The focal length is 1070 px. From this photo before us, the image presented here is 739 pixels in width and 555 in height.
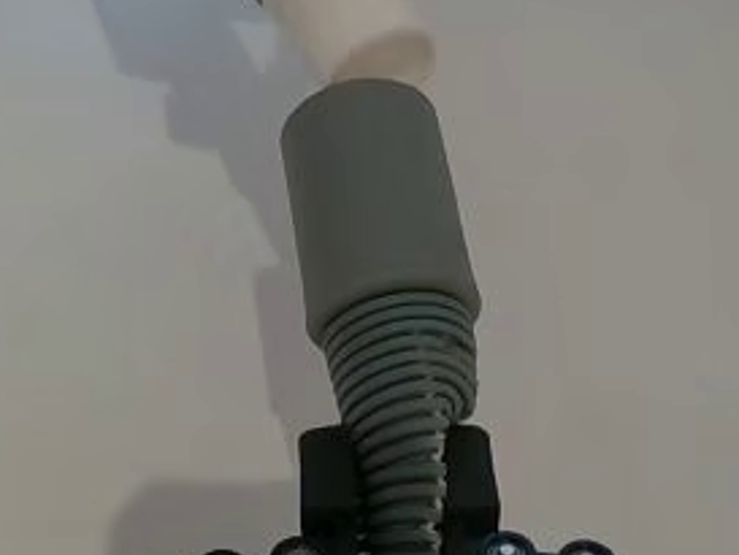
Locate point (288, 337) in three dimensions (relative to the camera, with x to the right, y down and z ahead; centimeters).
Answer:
(-2.4, 1.7, 30.8)

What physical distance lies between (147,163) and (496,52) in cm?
17.2

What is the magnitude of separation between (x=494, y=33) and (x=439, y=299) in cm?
29.5

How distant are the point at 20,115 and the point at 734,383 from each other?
246mm

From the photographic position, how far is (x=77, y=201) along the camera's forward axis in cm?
31.8

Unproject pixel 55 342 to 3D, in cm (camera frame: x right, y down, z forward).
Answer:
(-8.4, 1.7, 28.2)

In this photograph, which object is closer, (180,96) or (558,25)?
(180,96)

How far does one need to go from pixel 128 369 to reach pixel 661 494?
0.158 m

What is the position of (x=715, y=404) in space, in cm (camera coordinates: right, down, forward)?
(11.2, 4.1, 34.3)

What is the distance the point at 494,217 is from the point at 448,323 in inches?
7.79

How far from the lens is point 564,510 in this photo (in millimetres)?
297

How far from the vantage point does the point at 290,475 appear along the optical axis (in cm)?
27.7

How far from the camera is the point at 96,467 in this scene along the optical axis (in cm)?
26.0

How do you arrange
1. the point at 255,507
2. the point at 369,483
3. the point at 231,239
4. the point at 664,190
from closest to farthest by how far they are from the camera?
the point at 369,483 → the point at 255,507 → the point at 231,239 → the point at 664,190

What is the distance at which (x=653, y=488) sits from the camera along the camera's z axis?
0.312m

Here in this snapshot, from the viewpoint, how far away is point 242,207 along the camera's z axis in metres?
0.336

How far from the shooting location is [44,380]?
0.274 m

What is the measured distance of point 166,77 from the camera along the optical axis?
0.365 meters

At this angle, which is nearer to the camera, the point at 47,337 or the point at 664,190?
the point at 47,337

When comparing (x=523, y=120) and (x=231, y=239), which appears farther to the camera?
(x=523, y=120)

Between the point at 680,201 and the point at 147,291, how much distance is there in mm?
213

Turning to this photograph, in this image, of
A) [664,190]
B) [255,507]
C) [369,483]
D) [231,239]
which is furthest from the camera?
[664,190]

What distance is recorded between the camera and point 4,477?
24.9cm
